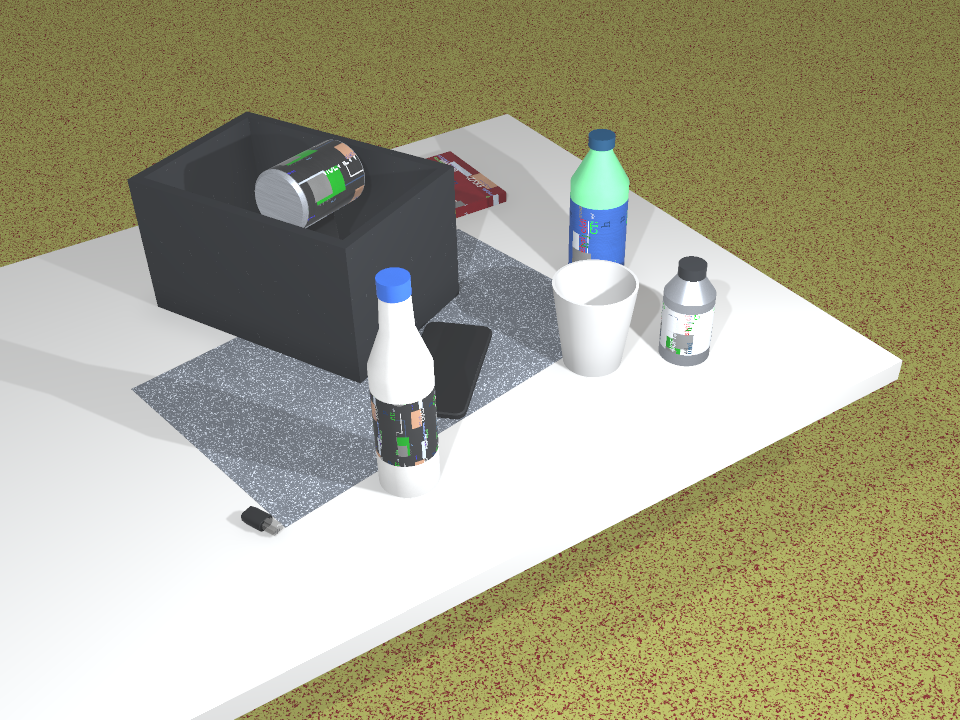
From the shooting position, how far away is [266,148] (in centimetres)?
136.4

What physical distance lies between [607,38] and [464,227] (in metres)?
2.573

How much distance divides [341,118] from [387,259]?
2.297 m

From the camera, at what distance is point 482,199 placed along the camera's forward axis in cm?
149.3

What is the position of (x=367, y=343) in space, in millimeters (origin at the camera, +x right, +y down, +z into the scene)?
(-120, -18, 1193)

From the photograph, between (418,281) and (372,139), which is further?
(372,139)

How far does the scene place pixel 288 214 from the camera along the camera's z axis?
1.202 meters

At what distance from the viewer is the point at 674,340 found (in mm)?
1201

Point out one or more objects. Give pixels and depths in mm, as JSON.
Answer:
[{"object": "cup", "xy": [591, 325], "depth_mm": 1151}]

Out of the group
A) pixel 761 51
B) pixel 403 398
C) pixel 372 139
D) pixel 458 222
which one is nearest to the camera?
pixel 403 398

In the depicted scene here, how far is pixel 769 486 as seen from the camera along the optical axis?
205.8 cm

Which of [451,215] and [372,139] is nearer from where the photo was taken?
[451,215]

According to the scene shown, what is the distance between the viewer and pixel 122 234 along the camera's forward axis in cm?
147.2

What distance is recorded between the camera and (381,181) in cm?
129.1

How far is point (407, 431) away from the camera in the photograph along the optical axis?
1013mm

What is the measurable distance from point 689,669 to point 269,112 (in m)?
2.296

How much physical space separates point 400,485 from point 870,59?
3096 millimetres

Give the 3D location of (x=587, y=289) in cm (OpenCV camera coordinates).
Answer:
(11.7, -7.7, 121.9)
